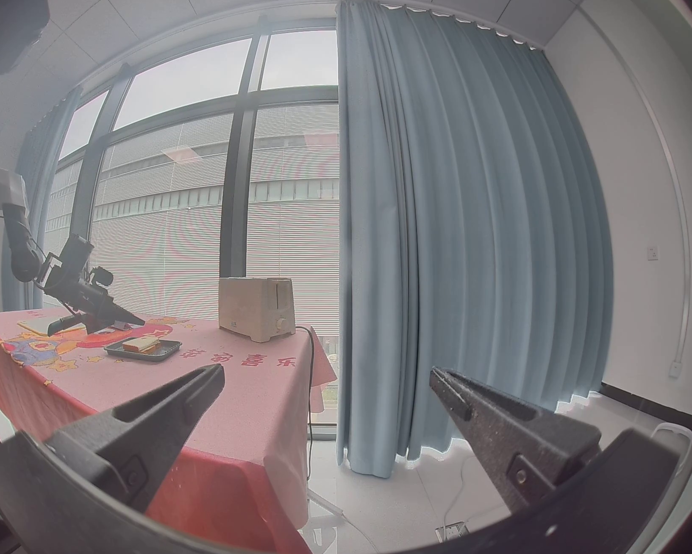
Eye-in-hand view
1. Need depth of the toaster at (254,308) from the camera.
529 mm.
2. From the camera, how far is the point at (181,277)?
1084 mm.
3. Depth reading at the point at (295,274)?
1083 mm.
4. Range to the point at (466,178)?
918 mm.
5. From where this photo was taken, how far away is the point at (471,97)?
910 mm.
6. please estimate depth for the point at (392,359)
829 mm.
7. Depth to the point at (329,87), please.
1042 mm.
